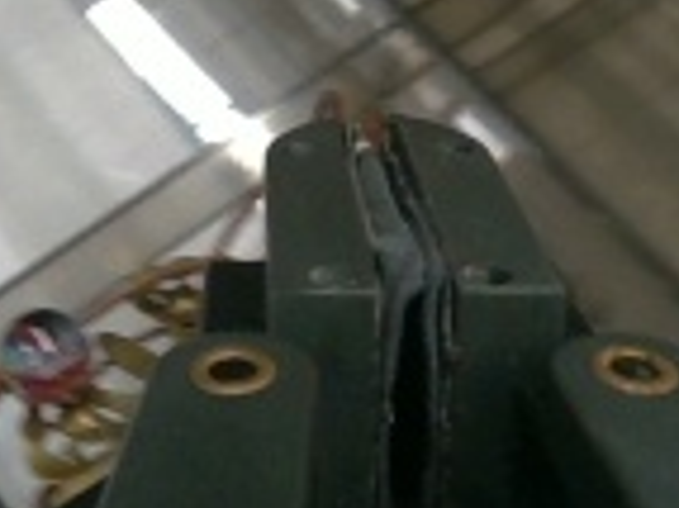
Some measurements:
Prompt: What's the camera depth reading for pixel (x=83, y=272)?
A) 15.9 cm B) 145.4 cm C) 33.2 cm D) 69.5 cm
Response: A

Prompt: Straight-line distance, pixel (x=97, y=64) to pixel (x=30, y=225)?
A) 6.2 cm B) 11.9 cm C) 1.7 cm D) 3.2 cm
Response: D

Prompt: What's the camera's distance to pixel (x=97, y=64)?
A) 32.5 cm B) 17.5 cm C) 5.0 cm D) 9.4 cm
Response: B

Prompt: What depth does the camera see pixel (x=21, y=30) at?
A) 17.5 cm B) 40.7 cm C) 26.7 cm D) 62.0 cm
Response: A

